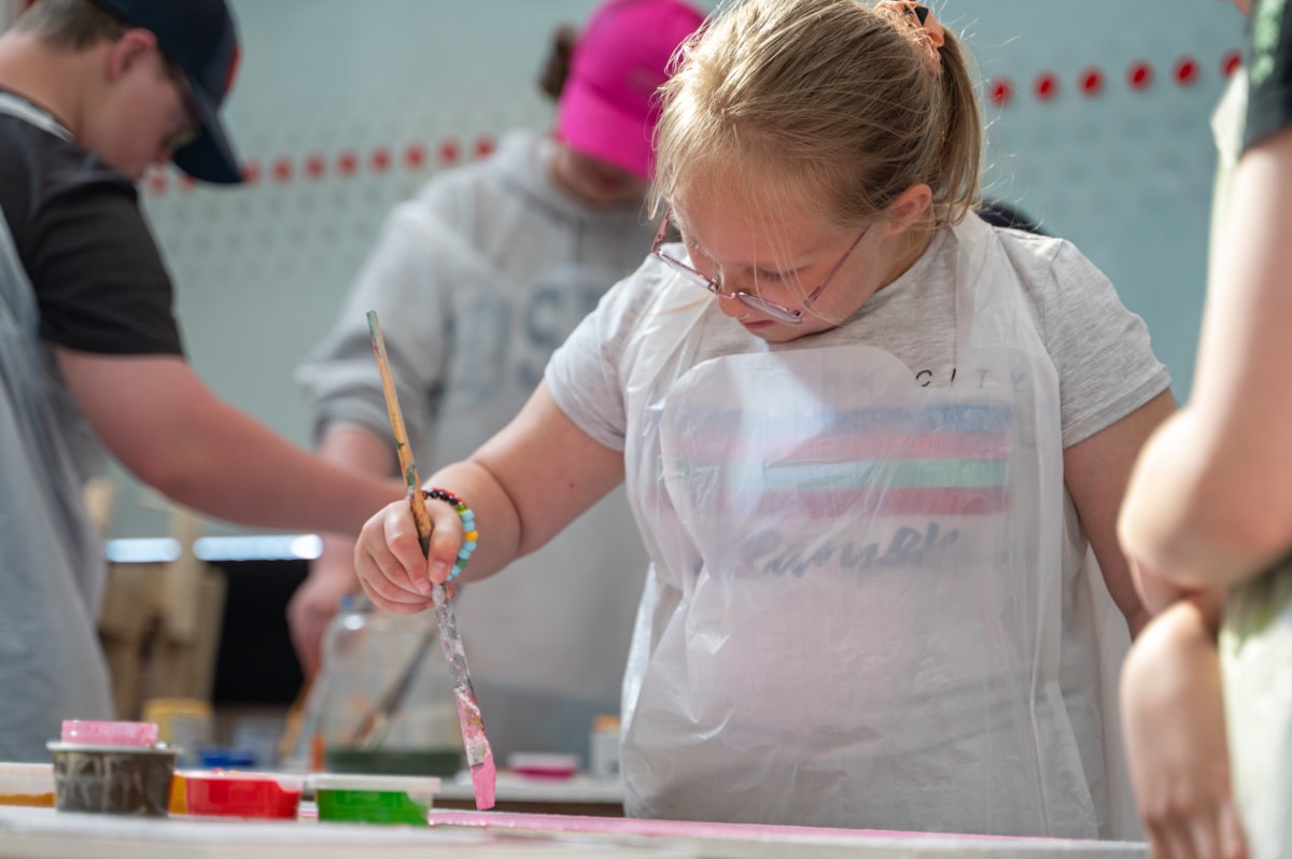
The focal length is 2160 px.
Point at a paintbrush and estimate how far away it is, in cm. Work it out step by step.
Position in the image: (438, 596)
Opposite edges: (368, 314), (492, 806)
Apparent span = √((492 − 368)² + (806 − 314)²) = 507 px
True span ≈ 27.7 cm
Distance = focal length × true span ÷ apparent span = 2160 × 27.7 ÷ 507 = 118.0 cm
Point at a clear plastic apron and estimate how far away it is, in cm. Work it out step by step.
Position in the image: (860, 586)
Opposite edges: (829, 348), (892, 828)
Apparent span = √((892 − 829)² + (828 − 348)²) = 484 px
True span ≈ 27.3 cm
Distance = focal length × true span ÷ apparent span = 2160 × 27.3 ÷ 484 = 121.8 cm
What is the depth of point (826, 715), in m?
1.206
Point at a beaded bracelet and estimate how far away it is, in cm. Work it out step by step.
Position in the image: (465, 525)
Opposite edges: (447, 491), (465, 567)
Apparent span = √((465 − 447)² + (567 − 491)²) = 78 px
True span ≈ 4.6 cm
Distance = focal length × true span ÷ apparent span = 2160 × 4.6 ÷ 78 = 127.4 cm
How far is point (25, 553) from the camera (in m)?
1.454
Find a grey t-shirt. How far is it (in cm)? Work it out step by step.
Position in the image: (898, 329)
Opposite edges: (557, 350), (1146, 329)
Apparent span = √((1146 − 557)² + (350 − 329)²) = 589 px
True span ≈ 34.3 cm
Distance = focal length × true span ÷ apparent span = 2160 × 34.3 ÷ 589 = 125.8 cm
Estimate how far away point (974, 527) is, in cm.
121.5
